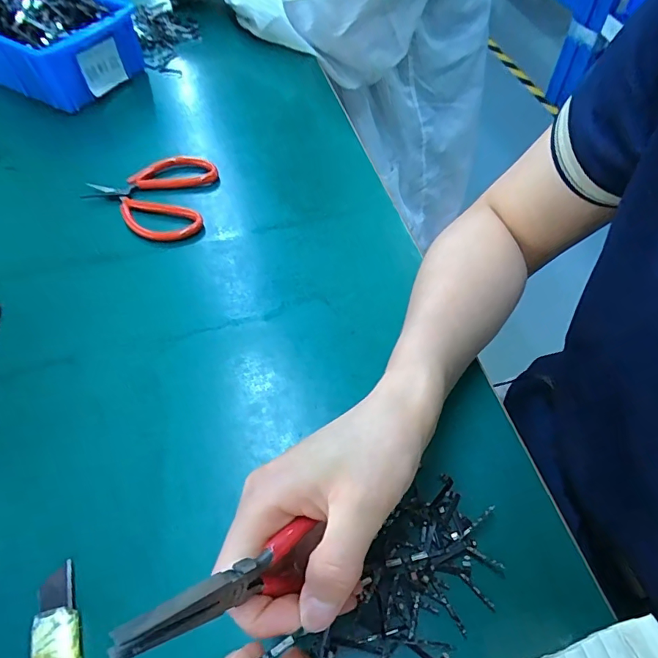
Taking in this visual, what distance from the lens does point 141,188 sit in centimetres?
48.2

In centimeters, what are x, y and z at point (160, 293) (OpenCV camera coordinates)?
(-14.3, -2.7, 40.9)

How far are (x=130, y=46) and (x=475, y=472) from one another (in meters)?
0.617

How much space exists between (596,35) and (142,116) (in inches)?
75.72

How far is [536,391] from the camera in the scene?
0.430 metres

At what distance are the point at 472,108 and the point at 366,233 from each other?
559 mm

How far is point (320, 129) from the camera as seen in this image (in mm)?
598

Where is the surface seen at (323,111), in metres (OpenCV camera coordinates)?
(-0.004, -0.272, 0.626)

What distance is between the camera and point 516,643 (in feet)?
0.761

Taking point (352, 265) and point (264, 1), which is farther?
point (264, 1)

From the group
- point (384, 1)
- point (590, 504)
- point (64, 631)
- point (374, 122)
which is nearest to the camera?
point (64, 631)

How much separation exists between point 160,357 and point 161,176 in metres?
0.214

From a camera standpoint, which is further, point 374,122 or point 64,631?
point 374,122

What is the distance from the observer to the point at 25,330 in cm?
38.4

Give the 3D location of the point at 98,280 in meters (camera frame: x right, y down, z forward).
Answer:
(-0.199, -0.039, 0.419)

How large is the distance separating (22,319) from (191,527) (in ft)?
0.767

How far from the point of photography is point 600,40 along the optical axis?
1814 millimetres

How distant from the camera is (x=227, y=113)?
0.614 meters

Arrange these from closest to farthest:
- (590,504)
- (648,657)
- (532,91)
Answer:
(648,657) < (590,504) < (532,91)

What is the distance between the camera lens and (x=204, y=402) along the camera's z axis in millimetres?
339

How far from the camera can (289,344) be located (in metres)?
0.364

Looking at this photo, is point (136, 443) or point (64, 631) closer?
point (64, 631)

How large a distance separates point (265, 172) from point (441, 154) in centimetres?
48.8
